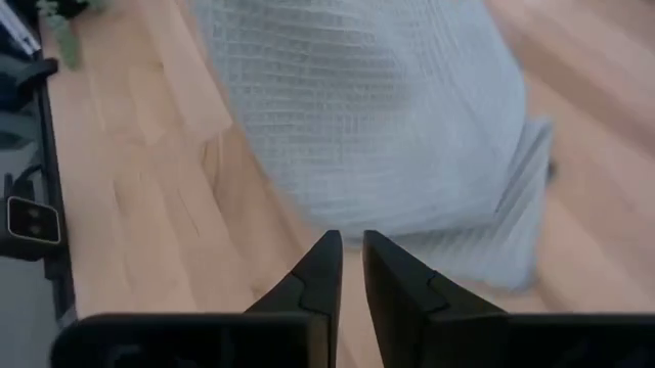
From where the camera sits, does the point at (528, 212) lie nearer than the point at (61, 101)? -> Yes.
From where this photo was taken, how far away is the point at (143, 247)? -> Seen from the camera, the point at (143, 247) lies at a depth of 297 millimetres.
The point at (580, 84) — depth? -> The picture puts the point at (580, 84) at a depth of 273 millimetres.
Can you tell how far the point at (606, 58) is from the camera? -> The estimated depth of the point at (606, 58) from the camera is 277 millimetres.
